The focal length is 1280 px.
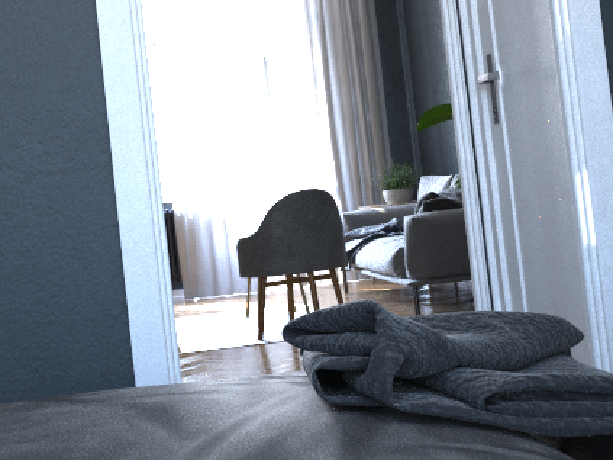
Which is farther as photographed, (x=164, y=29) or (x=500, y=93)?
(x=164, y=29)

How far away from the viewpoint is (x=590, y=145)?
3041mm

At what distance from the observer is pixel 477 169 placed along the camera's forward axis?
13.0 ft

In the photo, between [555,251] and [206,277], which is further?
[206,277]

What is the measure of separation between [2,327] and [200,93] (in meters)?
7.65

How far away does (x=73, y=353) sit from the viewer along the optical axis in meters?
2.90

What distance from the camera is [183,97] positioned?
34.1 feet

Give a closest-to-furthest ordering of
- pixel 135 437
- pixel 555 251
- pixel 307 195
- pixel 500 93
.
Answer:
pixel 135 437 < pixel 555 251 < pixel 500 93 < pixel 307 195

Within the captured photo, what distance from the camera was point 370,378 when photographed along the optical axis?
1.30 metres

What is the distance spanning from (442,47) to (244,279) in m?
2.47

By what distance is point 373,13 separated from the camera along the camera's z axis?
418 inches

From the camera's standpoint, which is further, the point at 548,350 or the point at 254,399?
the point at 548,350

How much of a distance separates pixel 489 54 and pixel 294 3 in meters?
6.79

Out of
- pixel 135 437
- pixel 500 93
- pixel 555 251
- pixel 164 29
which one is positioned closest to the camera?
pixel 135 437

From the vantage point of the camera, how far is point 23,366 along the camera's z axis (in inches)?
114

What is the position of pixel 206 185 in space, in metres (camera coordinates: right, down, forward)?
(-0.81, -0.37, 10.42)

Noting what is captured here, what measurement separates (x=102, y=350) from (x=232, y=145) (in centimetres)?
759

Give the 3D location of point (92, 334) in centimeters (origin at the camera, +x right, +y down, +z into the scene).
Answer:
(-49, 24, 291)

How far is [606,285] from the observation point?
305 cm

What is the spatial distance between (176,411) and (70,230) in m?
1.57

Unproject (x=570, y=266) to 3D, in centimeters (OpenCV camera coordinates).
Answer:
(69, 9, 341)

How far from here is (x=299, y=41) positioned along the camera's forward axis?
34.4 feet

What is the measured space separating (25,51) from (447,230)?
4.74 meters
